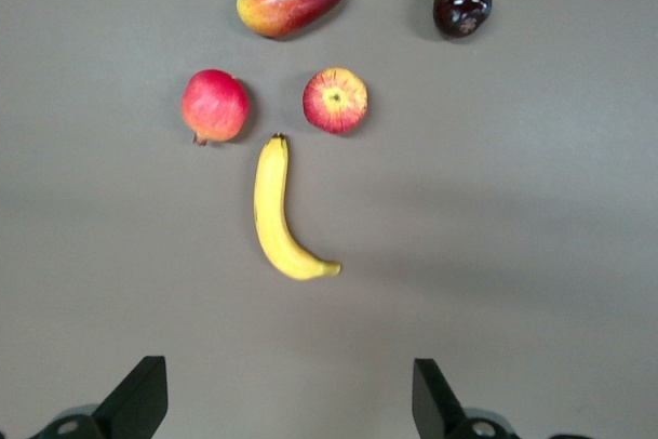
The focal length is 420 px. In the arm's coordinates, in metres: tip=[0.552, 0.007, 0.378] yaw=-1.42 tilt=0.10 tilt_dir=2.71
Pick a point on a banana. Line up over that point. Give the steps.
Banana: at (280, 215)
Spot straight below the gripper: (324, 219)
Offset right in the picture: about -0.052 m
Offset up in the picture: about 0.011 m
Picture right, in the arm's axes = (cos(yaw), sin(yaw)) = (cos(-1.42), sin(-1.42)) = (0.150, -0.989)
Picture up, in the arm's axes = (-sin(yaw), cos(yaw)) = (0.989, 0.150)
Move = offset right * picture right + offset up * picture up = -0.052 * (0.150, -0.989) + 0.011 * (0.989, 0.150) = (0.003, 0.053) m
New position = tip + move = (0.552, 0.007) + (0.003, 0.053) = (0.555, 0.060) m
Length of the move = sqrt(0.003^2 + 0.053^2) = 0.053 m
Lined up before the move (within 0.02 m)? 0.053 >= 0.02, so no
